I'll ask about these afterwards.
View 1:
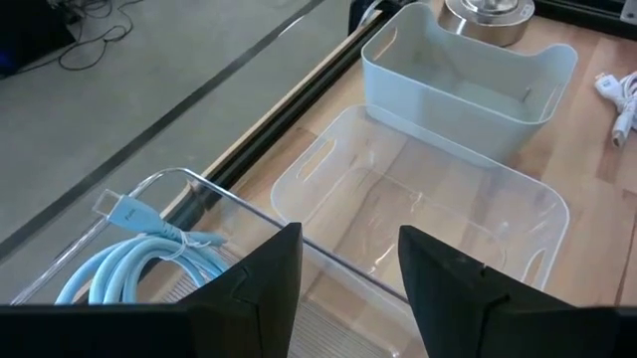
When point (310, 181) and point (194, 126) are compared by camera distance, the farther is point (194, 126).
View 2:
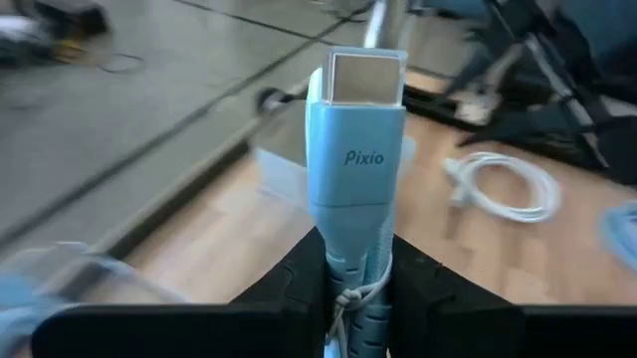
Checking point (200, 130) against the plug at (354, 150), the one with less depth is the plug at (354, 150).
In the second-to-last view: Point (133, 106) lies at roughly 172 centimetres from the camera.
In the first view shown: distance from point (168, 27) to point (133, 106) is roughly 73 centimetres
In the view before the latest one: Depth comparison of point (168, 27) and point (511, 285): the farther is point (168, 27).
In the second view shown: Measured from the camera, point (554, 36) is 23 centimetres away.
